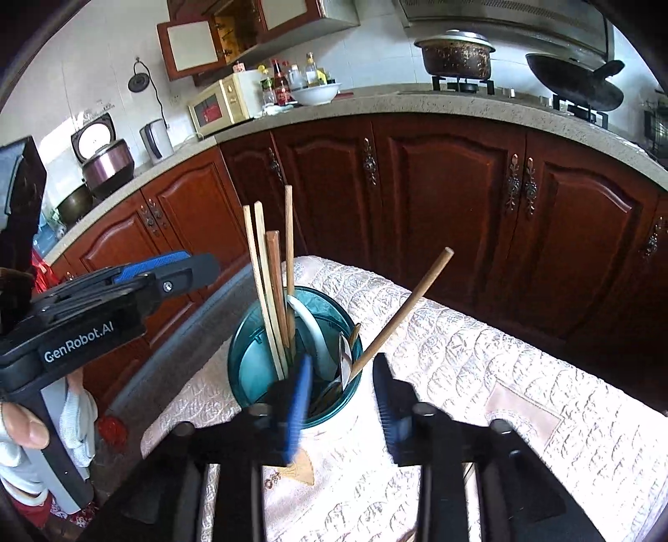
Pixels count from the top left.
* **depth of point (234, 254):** 128.6 cm
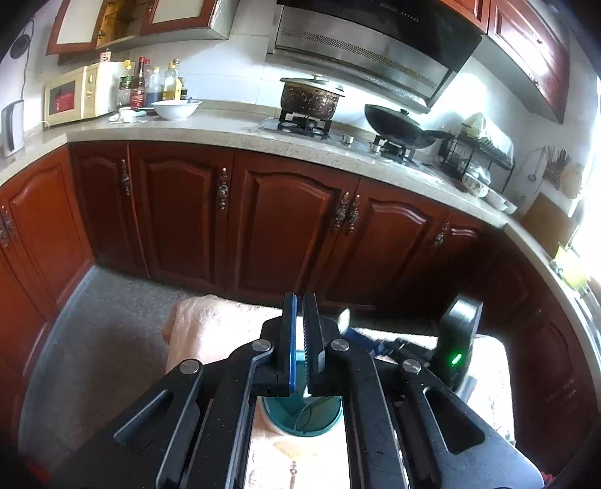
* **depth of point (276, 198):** 74.2 cm
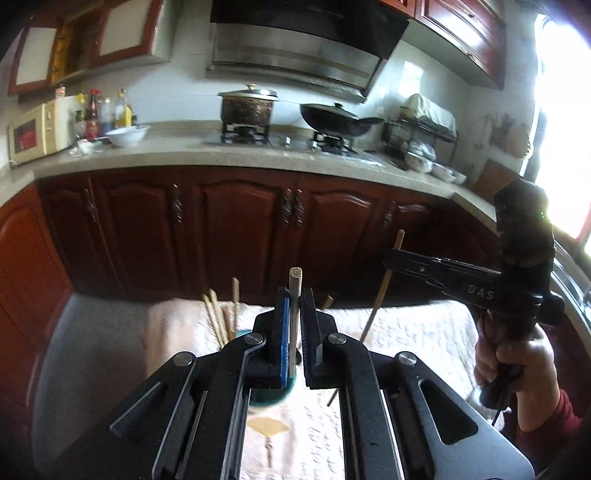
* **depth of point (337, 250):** 98.9 cm
